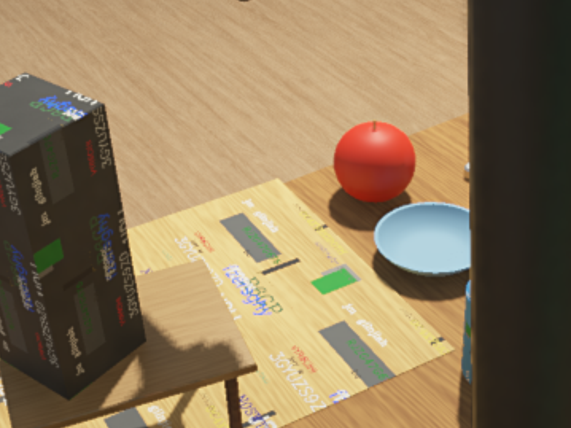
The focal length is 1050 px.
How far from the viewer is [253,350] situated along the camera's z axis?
0.870m

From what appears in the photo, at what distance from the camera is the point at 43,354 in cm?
67.4

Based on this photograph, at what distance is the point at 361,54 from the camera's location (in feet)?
9.149

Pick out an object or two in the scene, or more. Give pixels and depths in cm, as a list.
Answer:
- bowl [427,239]: 97.8 cm

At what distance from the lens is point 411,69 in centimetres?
271.0

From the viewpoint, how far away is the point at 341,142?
1017mm

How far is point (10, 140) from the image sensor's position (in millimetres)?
591
